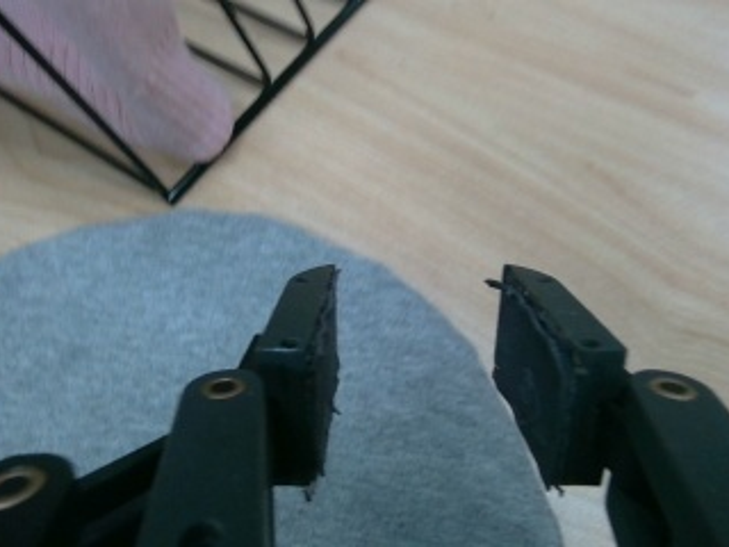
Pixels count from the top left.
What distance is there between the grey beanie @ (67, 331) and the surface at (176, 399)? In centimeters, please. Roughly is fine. 5 centimeters
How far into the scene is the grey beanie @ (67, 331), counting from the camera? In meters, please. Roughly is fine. 0.16 meters
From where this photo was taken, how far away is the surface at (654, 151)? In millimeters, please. 192 millimeters
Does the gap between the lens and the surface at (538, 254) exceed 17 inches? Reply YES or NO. NO
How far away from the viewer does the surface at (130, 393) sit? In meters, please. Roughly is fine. 0.16 meters
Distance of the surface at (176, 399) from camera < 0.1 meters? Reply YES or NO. NO
